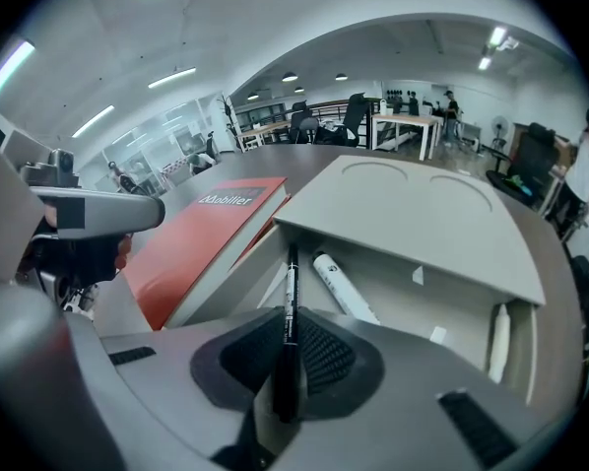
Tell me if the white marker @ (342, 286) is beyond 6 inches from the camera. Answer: no
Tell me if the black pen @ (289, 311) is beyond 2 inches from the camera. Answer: yes
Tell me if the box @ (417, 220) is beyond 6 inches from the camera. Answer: no
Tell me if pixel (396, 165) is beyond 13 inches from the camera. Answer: no
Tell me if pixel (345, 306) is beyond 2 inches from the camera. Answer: yes
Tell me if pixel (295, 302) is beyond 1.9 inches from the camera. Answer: yes
